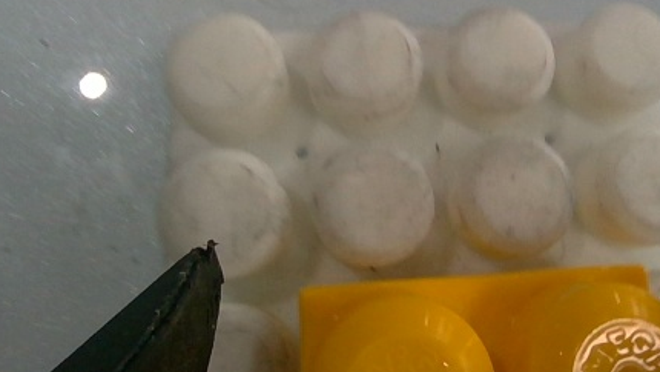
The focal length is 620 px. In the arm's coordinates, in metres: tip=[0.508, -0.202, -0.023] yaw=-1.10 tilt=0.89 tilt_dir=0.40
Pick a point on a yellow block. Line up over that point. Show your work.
Yellow block: at (498, 371)
Where the gripper would land: (418, 264)
Error right in the picture ≈ 0.009 m
Error up in the picture ≈ -0.020 m
Picture right, in the arm's axes = (cos(yaw), sin(yaw)) = (cos(-1.10), sin(-1.10)) = (0.454, -0.891)
Picture up, in the arm's axes = (-sin(yaw), cos(yaw)) = (0.891, 0.454)
Move = error right × picture right + error up × picture up = 0.009 × (0.454, -0.891) + (-0.020) × (0.891, 0.454) = (-0.014, -0.017) m
New position = tip + move = (0.508, -0.202) + (-0.014, -0.017) = (0.494, -0.219) m
Distance to move = √((-0.014)² + (-0.017)²) = 0.022 m
Lined up to begin with (within 0.02 m)? 0.022 ≥ 0.02, so no
